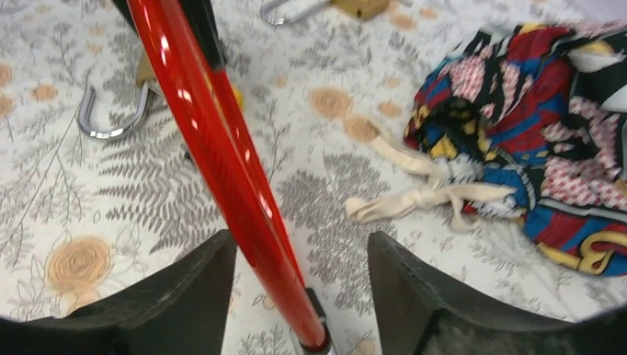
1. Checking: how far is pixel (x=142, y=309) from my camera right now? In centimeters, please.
About 7.5 cm from the camera.
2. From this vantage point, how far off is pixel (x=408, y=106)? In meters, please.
That's 0.370 m.
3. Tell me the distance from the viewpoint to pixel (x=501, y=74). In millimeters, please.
Approximately 285 mm.
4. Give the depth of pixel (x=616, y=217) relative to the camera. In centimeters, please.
Maybe 26.7 cm.
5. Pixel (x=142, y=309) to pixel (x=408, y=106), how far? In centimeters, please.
Around 33.2 cm.
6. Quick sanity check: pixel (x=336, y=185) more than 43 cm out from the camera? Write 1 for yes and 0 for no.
0
